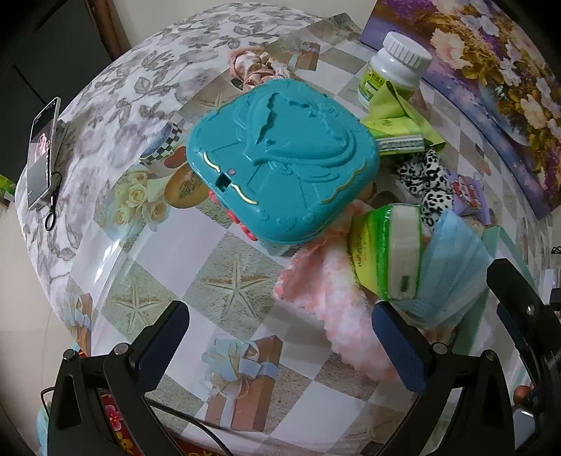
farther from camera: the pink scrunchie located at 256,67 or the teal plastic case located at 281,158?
the pink scrunchie
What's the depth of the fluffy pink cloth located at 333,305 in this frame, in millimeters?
around 126 millimeters
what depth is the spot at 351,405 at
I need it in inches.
around 5.6 inches
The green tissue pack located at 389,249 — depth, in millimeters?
around 91 millimeters
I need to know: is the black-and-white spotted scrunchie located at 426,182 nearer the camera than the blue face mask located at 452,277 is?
no
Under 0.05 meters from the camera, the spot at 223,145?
no
